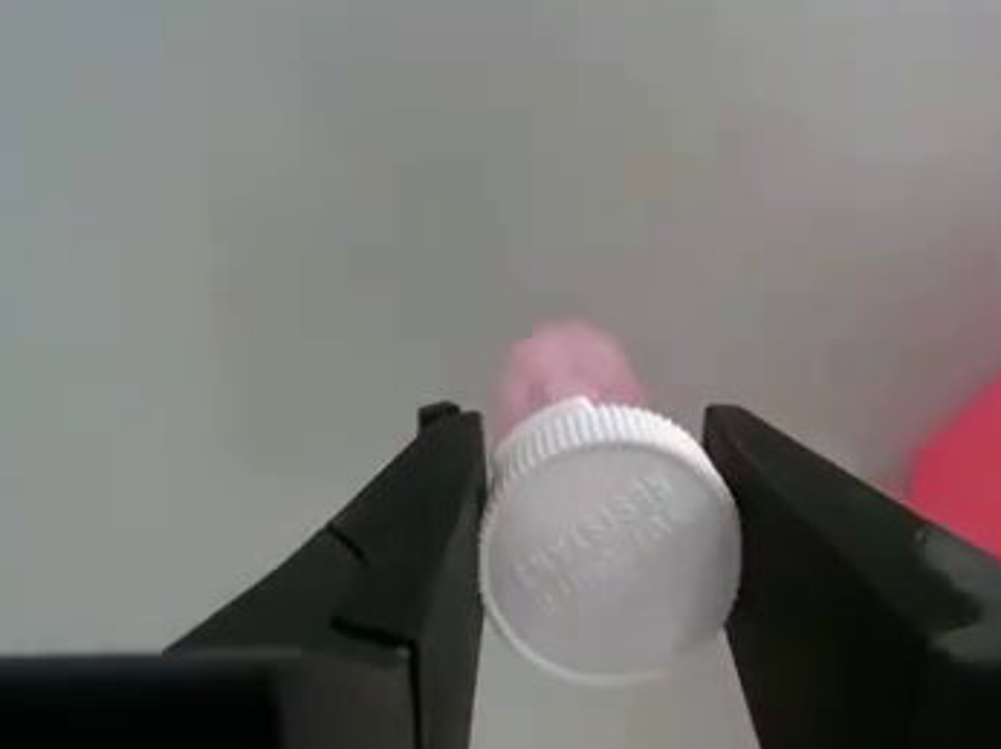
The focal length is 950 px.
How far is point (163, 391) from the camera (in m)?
0.217
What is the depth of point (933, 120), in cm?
22.4
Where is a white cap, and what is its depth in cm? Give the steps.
Position in the image: (611, 510)
Edge pixels: (610, 406), (610, 683)
Size in pixels = 683 - 406 = 277 px
Actual size ≈ 2.7 cm
Depth = focal length * actual size / size in pixels = 950 * 2.7 / 277 = 9.3 cm
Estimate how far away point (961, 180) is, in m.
0.225
